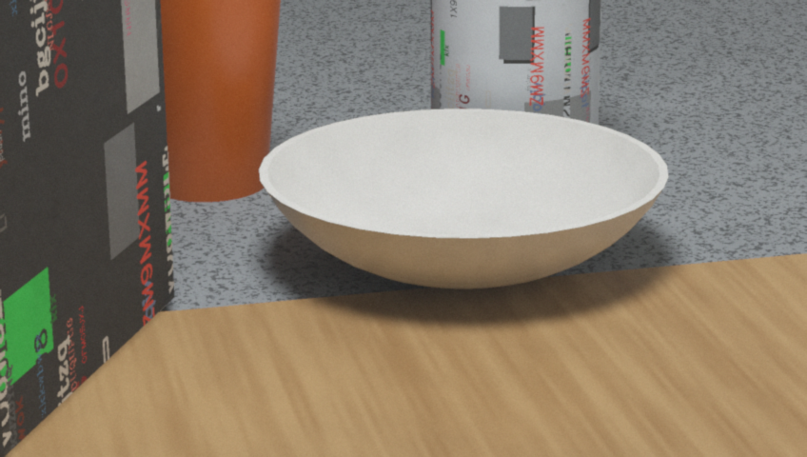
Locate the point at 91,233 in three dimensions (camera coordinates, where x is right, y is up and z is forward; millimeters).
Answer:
(-96, -2, 632)

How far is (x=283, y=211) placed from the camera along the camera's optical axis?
0.705 m

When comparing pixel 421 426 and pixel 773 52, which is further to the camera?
pixel 773 52

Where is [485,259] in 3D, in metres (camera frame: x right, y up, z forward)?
(0.027, -0.010, 0.671)

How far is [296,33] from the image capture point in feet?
3.448

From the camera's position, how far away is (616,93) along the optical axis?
944 millimetres

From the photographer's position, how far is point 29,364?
0.599 m

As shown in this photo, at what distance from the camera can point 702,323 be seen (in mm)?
680

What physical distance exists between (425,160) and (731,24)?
32.8cm

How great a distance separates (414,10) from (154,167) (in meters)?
0.439

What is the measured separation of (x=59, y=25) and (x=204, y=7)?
6.97 inches

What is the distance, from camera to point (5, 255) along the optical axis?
1.894 ft

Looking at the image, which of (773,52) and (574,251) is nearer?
(574,251)

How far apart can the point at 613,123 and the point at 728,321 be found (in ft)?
0.764

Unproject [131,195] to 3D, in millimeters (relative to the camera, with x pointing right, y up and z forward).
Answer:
(-87, 11, 659)

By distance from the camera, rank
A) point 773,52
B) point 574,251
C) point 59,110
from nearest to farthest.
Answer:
point 59,110
point 574,251
point 773,52

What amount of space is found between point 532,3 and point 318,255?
13.2 centimetres

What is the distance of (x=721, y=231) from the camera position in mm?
770

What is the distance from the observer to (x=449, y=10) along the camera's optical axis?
0.804 meters

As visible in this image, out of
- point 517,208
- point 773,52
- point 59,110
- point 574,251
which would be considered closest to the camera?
point 59,110

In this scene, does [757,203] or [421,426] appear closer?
[421,426]

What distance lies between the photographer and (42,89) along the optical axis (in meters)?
0.590

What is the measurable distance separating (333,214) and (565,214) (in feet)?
0.283
